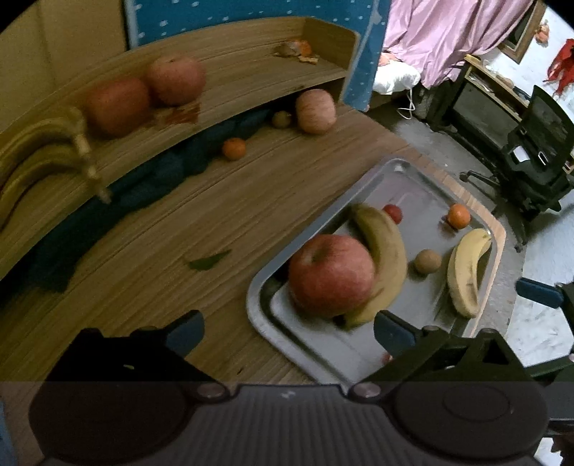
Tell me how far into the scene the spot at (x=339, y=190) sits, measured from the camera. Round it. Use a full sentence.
The range from the camera to the spot at (x=339, y=190) is 30cm.

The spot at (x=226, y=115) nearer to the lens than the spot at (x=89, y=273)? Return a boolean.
false

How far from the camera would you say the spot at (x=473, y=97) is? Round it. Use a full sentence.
Along the camera's viewing axis, the spot at (x=473, y=97) is 154cm out.

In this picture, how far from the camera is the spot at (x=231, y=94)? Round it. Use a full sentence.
Judging by eye, the spot at (x=231, y=94) is 27cm from the camera.

